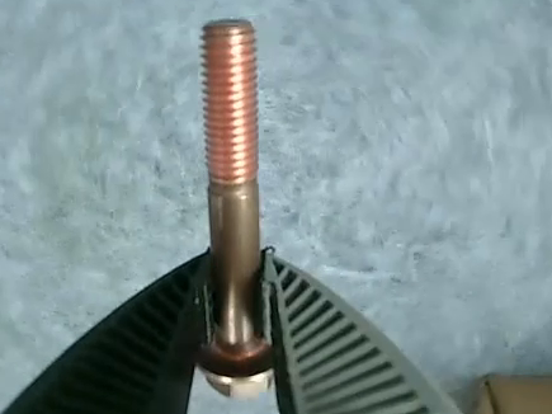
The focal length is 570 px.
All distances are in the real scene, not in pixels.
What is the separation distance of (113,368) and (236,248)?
0.034m

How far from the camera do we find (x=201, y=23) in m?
0.142

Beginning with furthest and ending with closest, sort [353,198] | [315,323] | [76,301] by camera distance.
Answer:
[76,301] → [353,198] → [315,323]

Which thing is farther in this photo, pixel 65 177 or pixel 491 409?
pixel 491 409

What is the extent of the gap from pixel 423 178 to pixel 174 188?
0.070m

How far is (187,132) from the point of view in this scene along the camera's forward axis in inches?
6.14

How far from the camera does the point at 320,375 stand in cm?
9.5

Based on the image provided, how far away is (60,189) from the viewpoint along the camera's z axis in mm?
165

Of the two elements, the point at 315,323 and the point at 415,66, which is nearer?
the point at 315,323

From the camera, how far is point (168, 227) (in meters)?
0.170

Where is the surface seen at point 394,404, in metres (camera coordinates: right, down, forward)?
(0.017, 0.029, 0.088)

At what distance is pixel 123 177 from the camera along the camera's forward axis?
163mm

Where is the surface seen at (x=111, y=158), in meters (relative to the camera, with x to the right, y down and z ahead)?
(-0.047, -0.014, 0.160)

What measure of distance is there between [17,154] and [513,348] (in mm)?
163

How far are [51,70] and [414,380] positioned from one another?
0.384 feet

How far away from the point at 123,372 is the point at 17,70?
0.095 meters

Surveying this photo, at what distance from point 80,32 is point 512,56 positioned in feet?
0.356

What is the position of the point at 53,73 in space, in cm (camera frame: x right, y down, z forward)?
(-5.9, -3.6, 14.9)

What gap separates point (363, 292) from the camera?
18.0cm

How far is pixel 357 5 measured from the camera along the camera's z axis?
5.50 inches

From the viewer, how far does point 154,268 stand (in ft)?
0.583

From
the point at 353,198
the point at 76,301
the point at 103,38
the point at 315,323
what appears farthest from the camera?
the point at 76,301
